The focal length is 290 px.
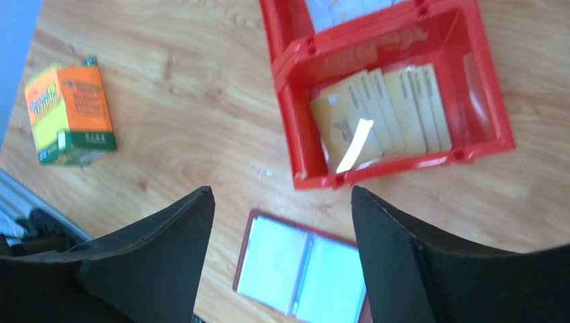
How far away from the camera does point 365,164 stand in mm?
297

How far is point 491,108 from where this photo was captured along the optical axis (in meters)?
0.20

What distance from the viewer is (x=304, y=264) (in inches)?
12.40

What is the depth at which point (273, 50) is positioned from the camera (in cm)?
30.4

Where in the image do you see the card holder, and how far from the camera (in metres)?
(302,269), 0.316 metres

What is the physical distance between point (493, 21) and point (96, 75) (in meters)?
0.51

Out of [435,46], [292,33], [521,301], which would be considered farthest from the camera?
[292,33]

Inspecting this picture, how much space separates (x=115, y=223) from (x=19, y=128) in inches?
11.25

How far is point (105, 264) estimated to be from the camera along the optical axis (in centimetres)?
6.0

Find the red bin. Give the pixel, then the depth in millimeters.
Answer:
[403, 163], 222 millimeters

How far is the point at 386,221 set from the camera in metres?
0.10

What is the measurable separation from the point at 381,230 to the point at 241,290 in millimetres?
286

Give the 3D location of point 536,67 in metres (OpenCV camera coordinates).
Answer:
(0.227, -0.082, 0.254)

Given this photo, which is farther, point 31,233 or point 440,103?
point 31,233

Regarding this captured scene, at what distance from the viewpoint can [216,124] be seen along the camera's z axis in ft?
1.21

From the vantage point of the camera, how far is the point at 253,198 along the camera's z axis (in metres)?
0.35

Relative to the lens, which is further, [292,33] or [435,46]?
[292,33]

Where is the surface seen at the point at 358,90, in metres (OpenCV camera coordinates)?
(0.080, -0.072, 0.299)

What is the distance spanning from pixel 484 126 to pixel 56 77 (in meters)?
0.49
